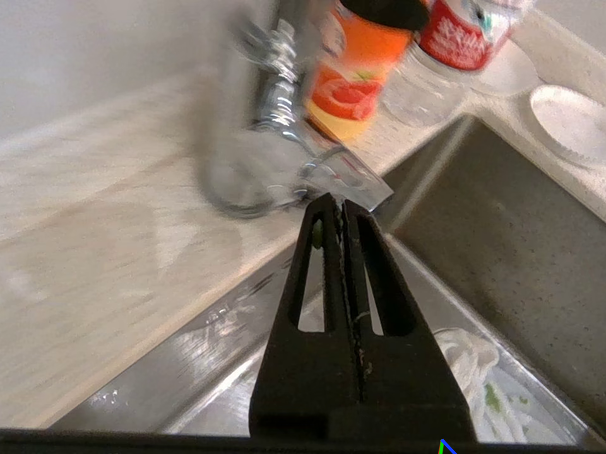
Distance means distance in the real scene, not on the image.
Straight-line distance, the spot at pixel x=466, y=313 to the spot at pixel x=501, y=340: 5 cm.
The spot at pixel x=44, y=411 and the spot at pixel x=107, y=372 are 3 cm apart.
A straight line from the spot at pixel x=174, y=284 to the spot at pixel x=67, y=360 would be 6 cm long.
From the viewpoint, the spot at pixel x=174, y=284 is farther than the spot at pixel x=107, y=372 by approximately 3 cm.
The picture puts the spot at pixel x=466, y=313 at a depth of 53 cm.
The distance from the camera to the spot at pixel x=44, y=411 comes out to 16 cm.
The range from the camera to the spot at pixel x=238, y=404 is 39 cm.
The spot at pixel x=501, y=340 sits 51 cm from the camera.
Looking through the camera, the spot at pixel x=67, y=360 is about 18 cm away.
